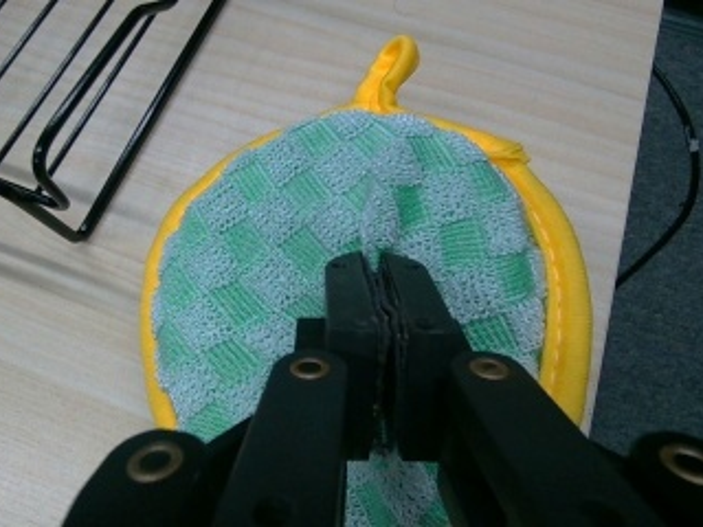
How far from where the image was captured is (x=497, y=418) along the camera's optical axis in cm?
6.1

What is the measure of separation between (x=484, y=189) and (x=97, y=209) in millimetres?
139

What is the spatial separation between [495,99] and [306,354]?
0.161m

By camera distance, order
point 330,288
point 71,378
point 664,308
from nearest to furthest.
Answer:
point 330,288
point 71,378
point 664,308

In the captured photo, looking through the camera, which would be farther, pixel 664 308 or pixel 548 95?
pixel 664 308

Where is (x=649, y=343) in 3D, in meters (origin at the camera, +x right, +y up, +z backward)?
(0.493, -0.133, -0.812)

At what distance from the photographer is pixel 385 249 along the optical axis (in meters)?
0.121

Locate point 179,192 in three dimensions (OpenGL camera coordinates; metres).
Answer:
(-0.066, 0.027, -0.180)

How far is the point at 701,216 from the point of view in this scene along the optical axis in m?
0.887

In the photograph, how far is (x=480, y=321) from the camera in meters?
0.114

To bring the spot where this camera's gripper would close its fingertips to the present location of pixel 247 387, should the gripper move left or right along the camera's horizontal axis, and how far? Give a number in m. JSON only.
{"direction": "left", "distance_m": 0.029}

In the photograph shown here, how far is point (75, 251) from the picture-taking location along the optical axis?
0.562 ft

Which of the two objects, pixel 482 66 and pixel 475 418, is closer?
pixel 475 418

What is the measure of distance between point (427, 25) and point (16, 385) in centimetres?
21.4

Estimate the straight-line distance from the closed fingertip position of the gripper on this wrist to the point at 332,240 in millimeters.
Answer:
23

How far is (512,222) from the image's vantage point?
126mm

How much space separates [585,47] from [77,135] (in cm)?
21.5

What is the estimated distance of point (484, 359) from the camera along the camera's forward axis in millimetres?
74

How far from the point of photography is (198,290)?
135mm

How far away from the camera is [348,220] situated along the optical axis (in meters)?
0.131

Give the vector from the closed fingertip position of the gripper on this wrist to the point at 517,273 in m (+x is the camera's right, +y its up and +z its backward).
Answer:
(0.037, 0.004, -0.006)

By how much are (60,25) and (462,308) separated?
21.5 centimetres

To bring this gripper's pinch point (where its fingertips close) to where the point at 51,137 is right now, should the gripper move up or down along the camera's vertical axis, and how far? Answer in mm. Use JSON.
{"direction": "up", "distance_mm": 39}

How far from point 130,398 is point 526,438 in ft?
0.451

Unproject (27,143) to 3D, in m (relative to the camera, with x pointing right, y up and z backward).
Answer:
(-0.131, 0.048, -0.186)

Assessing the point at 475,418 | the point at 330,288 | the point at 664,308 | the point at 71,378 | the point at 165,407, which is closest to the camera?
the point at 475,418
